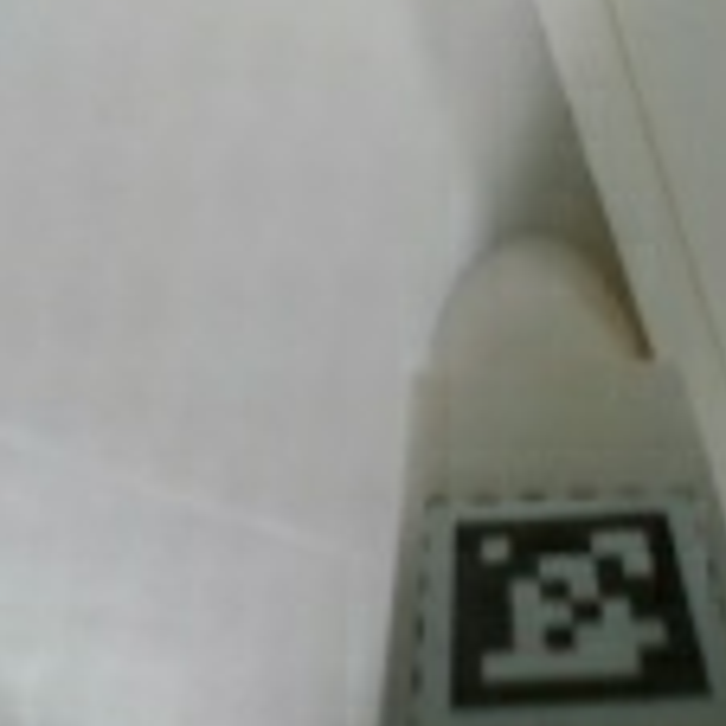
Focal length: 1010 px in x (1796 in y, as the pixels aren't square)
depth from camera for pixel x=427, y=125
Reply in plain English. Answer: It's roughly 14.1 centimeters from the lens.
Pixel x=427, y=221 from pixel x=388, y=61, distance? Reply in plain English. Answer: Somewhere around 1.3 centimeters.
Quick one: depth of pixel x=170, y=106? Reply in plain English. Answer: It's roughly 14.5 centimeters from the lens.
